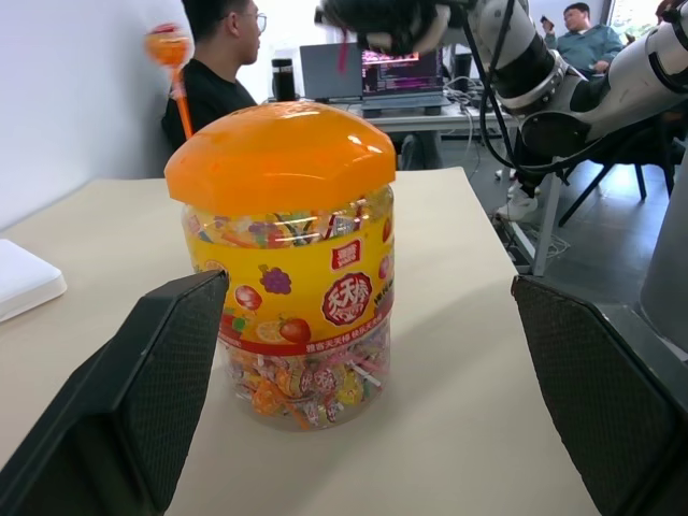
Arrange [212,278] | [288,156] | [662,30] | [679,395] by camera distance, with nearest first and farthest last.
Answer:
[679,395] → [212,278] → [288,156] → [662,30]

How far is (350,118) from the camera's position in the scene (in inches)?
9.77

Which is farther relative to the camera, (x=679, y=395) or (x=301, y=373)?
(x=301, y=373)

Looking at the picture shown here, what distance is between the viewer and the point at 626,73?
35.9cm

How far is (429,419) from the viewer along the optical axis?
0.974ft

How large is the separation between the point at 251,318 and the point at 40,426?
0.636 ft

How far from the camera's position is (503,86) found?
1.319 ft

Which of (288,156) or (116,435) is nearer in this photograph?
(116,435)

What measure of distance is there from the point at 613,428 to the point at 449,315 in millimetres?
322

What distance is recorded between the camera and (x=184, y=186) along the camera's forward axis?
0.231 metres

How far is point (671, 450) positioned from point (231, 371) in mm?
271

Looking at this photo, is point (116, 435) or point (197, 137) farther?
point (197, 137)

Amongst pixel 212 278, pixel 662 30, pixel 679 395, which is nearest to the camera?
pixel 679 395

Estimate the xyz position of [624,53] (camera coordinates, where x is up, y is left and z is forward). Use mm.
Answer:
(181, -247, 366)

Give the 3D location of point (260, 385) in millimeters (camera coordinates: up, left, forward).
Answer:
(-83, 54, 278)

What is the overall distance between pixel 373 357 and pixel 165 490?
226 mm

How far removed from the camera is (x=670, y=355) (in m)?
0.063

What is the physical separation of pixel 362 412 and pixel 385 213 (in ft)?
0.487

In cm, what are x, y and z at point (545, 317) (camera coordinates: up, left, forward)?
(-1.2, -4.2, 8.8)

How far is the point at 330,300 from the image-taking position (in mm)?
243

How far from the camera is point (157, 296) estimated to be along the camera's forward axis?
3.02 inches

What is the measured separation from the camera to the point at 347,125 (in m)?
0.237

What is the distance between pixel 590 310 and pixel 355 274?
0.570ft
